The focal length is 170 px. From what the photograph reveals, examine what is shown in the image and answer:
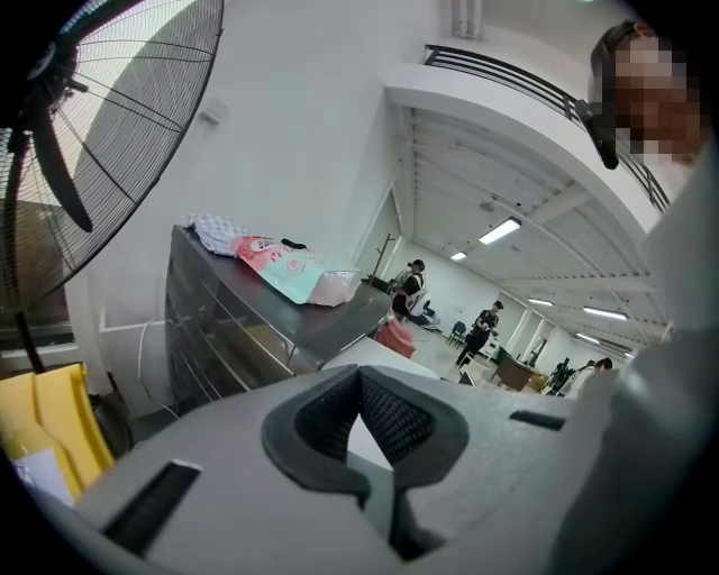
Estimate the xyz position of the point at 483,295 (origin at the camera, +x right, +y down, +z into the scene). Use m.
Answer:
(3.745, 0.326, 4.376)

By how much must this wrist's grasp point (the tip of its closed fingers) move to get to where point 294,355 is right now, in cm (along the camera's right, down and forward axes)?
(-7.0, 1.6, 4.5)

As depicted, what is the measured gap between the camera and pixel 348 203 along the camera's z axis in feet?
4.908

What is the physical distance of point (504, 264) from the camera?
11.835ft

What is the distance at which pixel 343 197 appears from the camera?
1.361 m

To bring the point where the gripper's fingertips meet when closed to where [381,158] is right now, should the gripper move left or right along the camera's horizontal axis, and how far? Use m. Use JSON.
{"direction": "right", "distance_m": 0.244}

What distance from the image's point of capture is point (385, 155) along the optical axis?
1608 mm

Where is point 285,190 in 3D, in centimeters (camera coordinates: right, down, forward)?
(-40.2, -53.0, 83.4)

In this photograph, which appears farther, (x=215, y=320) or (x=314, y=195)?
(x=314, y=195)

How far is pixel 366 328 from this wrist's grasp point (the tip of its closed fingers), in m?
0.173

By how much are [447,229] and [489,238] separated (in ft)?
4.779

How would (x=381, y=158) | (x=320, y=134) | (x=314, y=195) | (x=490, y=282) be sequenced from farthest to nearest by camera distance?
1. (x=490, y=282)
2. (x=381, y=158)
3. (x=314, y=195)
4. (x=320, y=134)

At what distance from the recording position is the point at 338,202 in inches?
53.04

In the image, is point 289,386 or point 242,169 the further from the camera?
point 242,169

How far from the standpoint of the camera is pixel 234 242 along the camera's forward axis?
30.3 cm

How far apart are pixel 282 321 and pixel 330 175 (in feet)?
4.028

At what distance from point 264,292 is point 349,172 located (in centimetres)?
139.2

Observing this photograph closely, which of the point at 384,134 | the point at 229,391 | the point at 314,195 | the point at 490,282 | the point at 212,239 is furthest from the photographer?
the point at 490,282

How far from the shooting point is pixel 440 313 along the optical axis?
4782 mm

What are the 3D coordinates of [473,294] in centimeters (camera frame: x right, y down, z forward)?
(343.4, 29.1, 446.9)

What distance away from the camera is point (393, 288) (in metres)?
2.816

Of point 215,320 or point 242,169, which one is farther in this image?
point 242,169

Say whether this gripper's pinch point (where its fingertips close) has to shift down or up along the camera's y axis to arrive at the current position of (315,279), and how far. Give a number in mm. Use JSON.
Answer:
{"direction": "up", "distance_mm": 62}

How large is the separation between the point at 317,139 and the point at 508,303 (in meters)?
6.143

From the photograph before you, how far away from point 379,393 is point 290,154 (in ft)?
3.436

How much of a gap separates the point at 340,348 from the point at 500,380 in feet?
16.954

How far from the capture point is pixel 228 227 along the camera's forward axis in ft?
1.164
